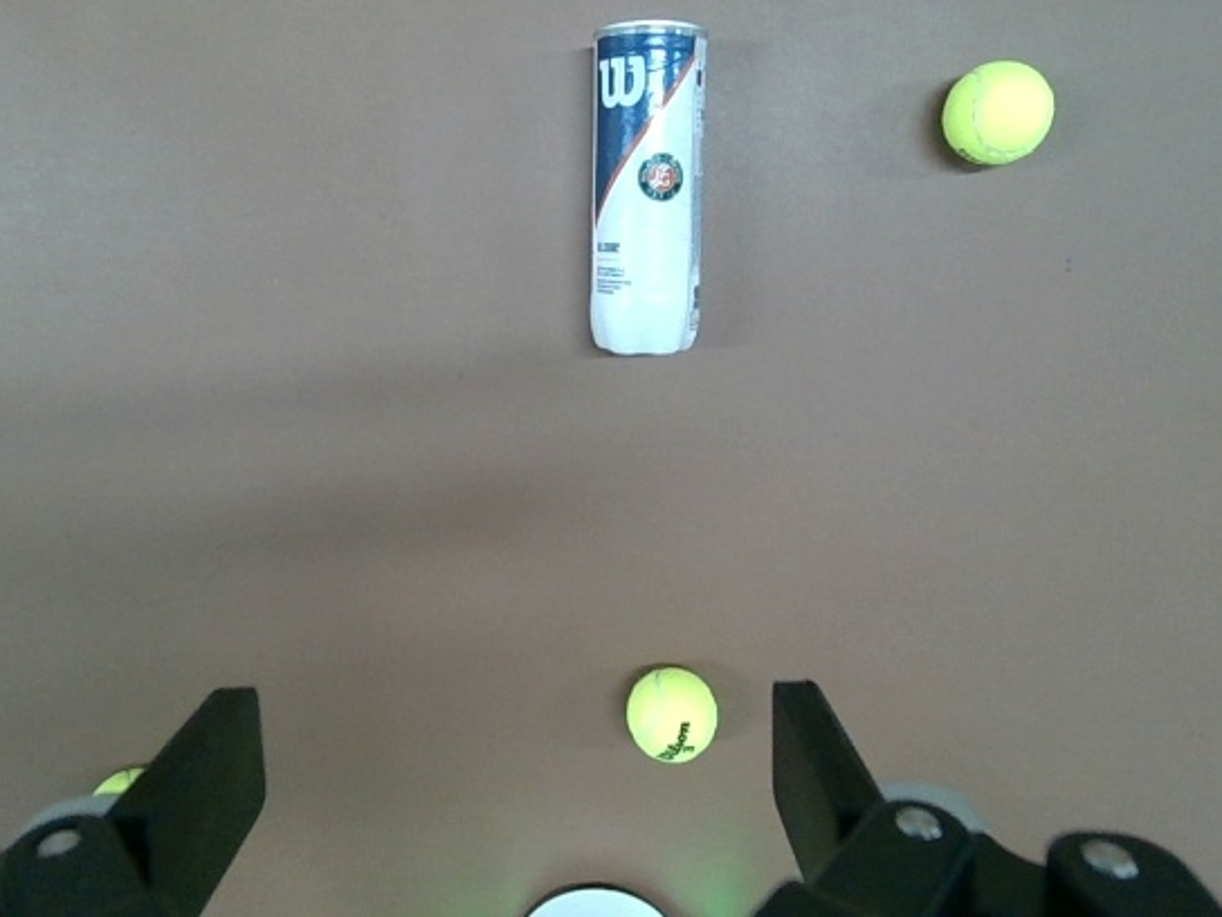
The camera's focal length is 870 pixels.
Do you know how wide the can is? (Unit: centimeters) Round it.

7 centimeters.

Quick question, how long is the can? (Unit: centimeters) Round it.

21 centimeters.

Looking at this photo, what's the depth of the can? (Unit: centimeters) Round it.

55 centimeters.

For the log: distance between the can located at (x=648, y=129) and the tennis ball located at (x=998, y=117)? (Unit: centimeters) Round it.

22 centimeters.

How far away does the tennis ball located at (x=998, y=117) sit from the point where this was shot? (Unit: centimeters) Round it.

55 centimeters.

